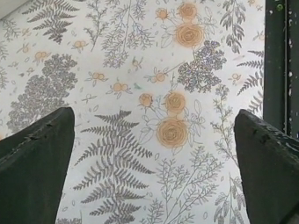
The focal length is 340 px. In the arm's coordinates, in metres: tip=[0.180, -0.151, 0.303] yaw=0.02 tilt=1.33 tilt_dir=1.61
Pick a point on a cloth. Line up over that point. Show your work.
Cloth: pixel (155, 199)
Spot straight below the gripper: (178, 197)
Gap right in the picture ≈ -0.028 m
Gap up in the picture ≈ -0.002 m
Picture right, in the arm's axes = (cos(yaw), sin(yaw)) = (cos(0.02), sin(0.02)) = (1.000, 0.020)
Picture up, in the arm's axes = (-sin(yaw), cos(yaw)) = (-0.020, 1.000)
Move = gap right × picture right + gap up × picture up = -0.028 × (1.000, 0.020) + (-0.002) × (-0.020, 1.000) = (-0.028, -0.003) m
Target = tip + move = (0.180, -0.151) + (-0.028, -0.003) = (0.152, -0.154) m
Distance to move = √((-0.028)² + (-0.003)²) = 0.028 m
Lined up already (within 0.02 m)? 0.028 ≥ 0.02, so no
